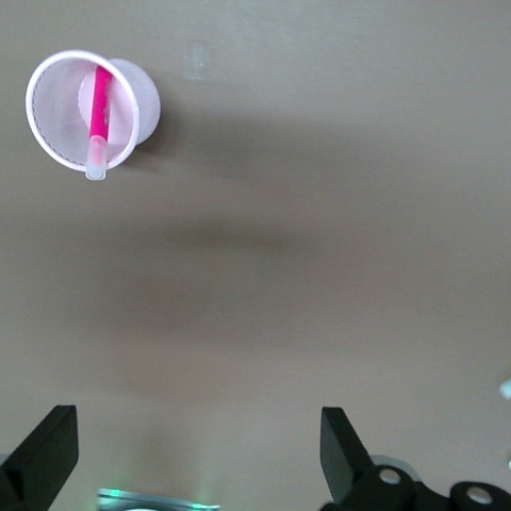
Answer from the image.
[INFO] marker pixel: <100, 108>
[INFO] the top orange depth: not in frame
[INFO] cup (x, y): <138, 100>
